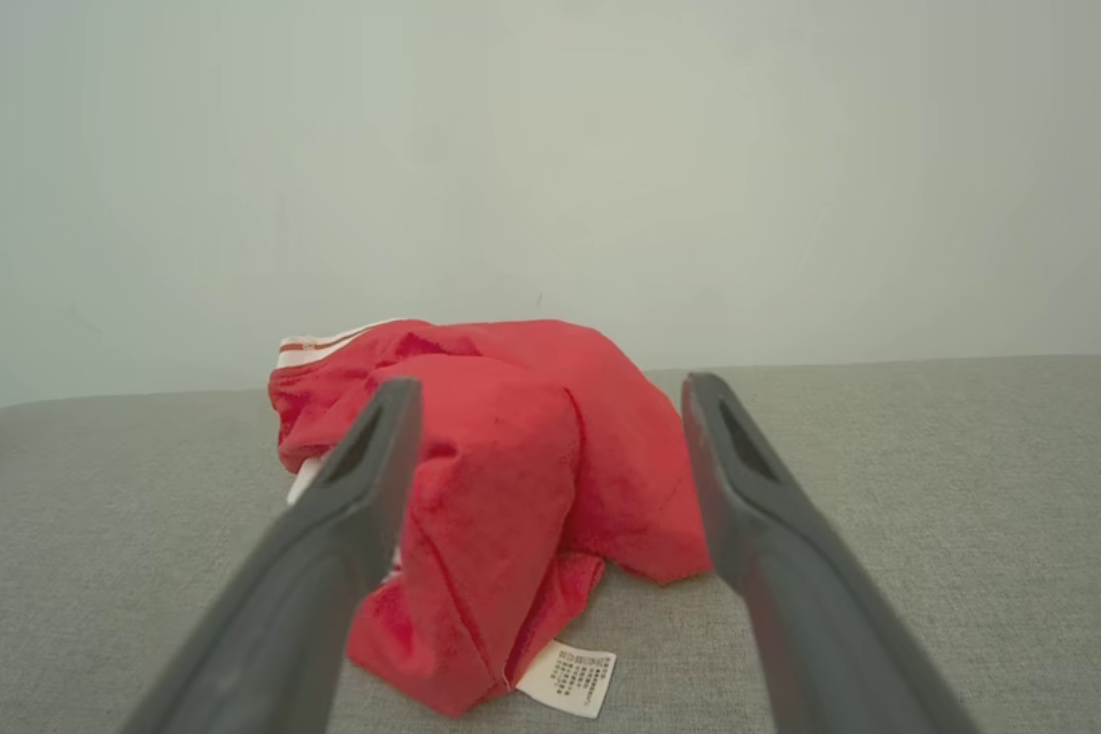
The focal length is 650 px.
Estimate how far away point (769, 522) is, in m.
0.078
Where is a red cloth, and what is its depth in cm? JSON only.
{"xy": [553, 479], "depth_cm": 22.8}
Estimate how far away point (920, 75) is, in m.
0.563
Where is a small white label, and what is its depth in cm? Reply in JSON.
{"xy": [565, 680], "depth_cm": 23.7}
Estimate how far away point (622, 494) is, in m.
0.249
